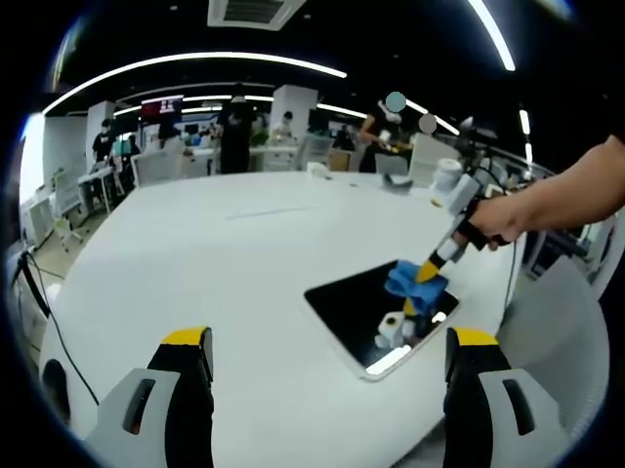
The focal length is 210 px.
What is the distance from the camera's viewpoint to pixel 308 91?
174.94 inches

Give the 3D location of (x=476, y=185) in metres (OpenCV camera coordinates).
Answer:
(0.221, -0.075, 0.233)

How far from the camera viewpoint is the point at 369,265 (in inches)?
15.18

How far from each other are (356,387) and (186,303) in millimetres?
246

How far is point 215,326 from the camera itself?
8.61 inches

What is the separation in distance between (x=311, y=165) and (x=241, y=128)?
5.112ft

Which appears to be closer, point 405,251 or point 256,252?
point 256,252

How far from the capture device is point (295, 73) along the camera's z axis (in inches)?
156.95

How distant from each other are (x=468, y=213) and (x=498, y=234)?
6.8 centimetres

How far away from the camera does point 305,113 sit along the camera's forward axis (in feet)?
15.331

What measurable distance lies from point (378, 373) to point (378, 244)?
32.3 cm

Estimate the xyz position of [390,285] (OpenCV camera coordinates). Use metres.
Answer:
(0.111, 0.078, 0.323)

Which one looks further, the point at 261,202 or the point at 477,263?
the point at 261,202

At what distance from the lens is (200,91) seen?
347.0cm

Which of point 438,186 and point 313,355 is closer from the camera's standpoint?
point 313,355

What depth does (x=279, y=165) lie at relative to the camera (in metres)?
2.784

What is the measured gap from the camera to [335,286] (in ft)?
1.032

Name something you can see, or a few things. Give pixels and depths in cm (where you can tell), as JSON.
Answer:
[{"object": "mirror", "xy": [366, 312]}, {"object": "round white table", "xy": [195, 263], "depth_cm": 32.1}]
